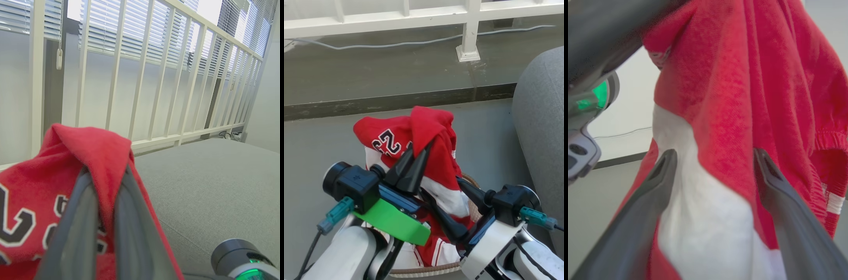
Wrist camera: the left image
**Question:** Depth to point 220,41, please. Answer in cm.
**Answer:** 186.8 cm

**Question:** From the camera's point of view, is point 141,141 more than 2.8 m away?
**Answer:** no

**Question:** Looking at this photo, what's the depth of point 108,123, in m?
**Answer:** 0.974 m

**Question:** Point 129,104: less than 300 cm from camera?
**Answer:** yes

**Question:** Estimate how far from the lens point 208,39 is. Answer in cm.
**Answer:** 169.1 cm

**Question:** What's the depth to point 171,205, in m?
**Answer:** 0.517 m

